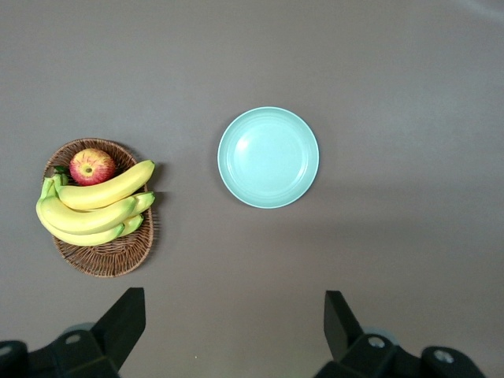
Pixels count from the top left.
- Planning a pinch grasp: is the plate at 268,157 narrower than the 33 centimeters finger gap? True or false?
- True
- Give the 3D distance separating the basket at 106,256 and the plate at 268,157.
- ~39.5 centimeters
